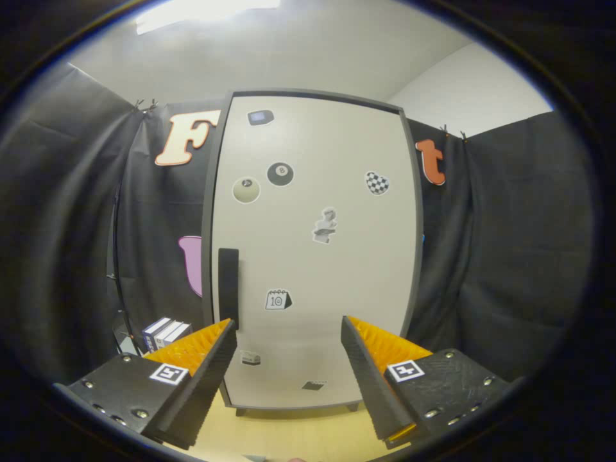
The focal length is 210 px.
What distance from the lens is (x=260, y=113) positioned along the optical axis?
1.004 feet

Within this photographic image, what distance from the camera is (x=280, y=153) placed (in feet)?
0.982

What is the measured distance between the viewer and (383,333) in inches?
4.42

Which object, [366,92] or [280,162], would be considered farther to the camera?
[366,92]

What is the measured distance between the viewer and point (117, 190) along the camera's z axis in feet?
1.990

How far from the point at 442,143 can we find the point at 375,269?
1.091 m

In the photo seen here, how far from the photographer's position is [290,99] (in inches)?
12.59

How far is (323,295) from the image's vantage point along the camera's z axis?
0.299m

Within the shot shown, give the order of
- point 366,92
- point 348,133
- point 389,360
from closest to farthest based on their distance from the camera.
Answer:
1. point 389,360
2. point 348,133
3. point 366,92

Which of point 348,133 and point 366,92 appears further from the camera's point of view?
point 366,92

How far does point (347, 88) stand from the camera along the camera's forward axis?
6.241 ft

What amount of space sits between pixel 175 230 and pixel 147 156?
0.422 meters

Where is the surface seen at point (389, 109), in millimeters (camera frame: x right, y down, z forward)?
(182, -302, 357)

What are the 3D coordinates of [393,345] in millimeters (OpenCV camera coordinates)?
(50, 73, 96)

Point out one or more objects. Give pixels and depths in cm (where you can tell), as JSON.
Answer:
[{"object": "pale wooden table", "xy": [294, 432]}, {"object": "dark vertical handle", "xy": [227, 285], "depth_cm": 26.3}, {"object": "small box", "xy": [166, 332], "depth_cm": 45.1}, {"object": "dark pole", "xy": [115, 256], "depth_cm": 59.0}, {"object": "tall cream cabinet", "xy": [318, 256], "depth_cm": 29.8}]

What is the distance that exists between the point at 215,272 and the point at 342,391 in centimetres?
38.9

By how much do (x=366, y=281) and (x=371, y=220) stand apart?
0.108m

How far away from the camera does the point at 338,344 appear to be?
0.305 meters
